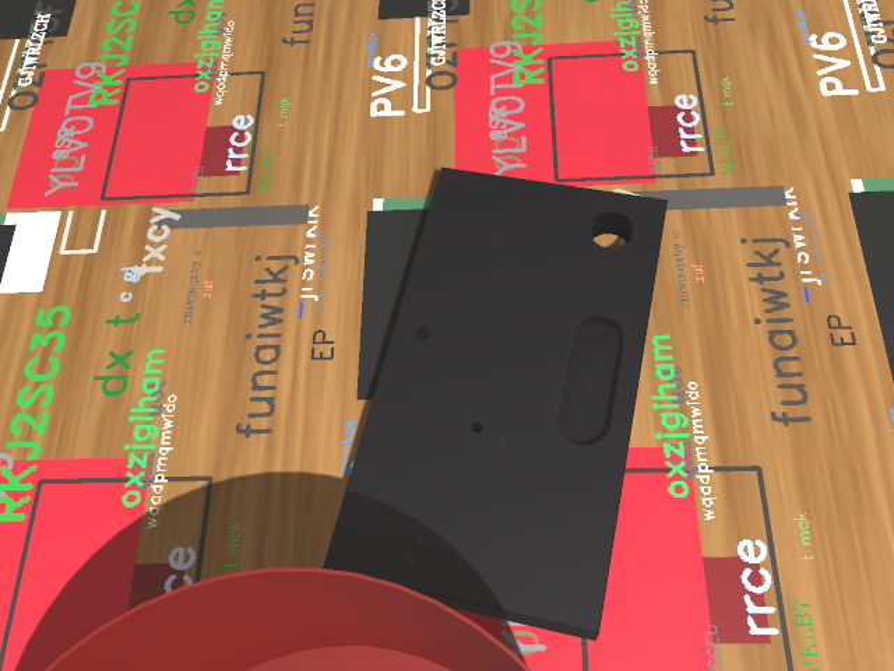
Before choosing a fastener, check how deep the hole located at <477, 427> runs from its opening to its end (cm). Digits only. 0.6
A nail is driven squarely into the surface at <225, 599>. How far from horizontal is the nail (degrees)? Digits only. 1
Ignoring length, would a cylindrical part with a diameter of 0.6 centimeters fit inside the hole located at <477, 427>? No
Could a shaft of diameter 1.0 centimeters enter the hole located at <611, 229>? Yes
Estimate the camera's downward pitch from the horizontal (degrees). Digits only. 62
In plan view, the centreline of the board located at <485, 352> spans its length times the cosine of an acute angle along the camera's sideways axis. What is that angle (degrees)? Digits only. 77
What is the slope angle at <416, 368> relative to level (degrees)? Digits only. 0
